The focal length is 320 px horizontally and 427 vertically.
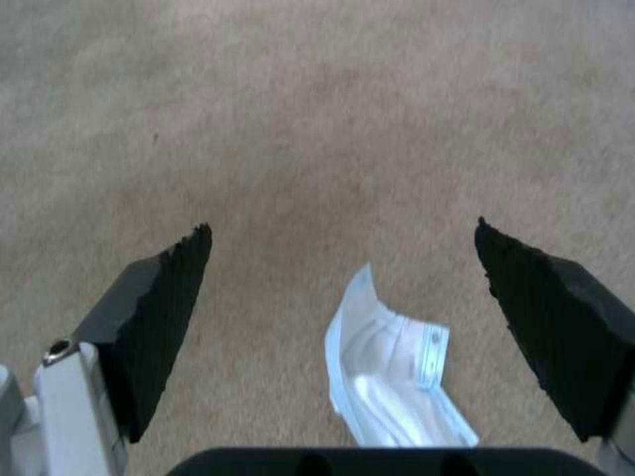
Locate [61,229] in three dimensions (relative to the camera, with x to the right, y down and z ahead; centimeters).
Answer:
(-28.8, -0.7, 36.0)

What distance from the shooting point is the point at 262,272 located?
0.305 meters

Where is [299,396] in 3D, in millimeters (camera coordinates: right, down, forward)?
(-13, 90, 243)

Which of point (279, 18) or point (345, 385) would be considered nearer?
point (345, 385)

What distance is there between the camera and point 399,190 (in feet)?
1.130

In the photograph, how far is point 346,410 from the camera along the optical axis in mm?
210

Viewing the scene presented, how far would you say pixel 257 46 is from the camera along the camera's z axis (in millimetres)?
546

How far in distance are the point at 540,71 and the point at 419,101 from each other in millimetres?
176

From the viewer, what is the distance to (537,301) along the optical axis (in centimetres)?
9.0

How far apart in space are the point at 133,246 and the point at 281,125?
0.206 meters

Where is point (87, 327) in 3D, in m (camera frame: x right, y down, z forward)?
(-0.053, 0.016, 0.073)

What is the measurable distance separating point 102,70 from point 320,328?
54.2cm

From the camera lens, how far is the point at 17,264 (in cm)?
33.9

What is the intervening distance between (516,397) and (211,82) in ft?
1.596

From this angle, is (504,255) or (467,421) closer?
(504,255)

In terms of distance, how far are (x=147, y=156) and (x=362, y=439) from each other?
0.370 meters

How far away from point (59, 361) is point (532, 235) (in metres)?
0.346

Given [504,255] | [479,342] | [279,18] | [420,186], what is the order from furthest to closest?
[279,18], [420,186], [479,342], [504,255]

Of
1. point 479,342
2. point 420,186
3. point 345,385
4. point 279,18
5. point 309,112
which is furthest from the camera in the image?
point 279,18

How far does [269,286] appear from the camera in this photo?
29.6cm

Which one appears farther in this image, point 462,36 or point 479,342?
point 462,36

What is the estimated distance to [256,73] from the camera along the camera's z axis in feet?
1.639

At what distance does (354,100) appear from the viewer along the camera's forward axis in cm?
43.9
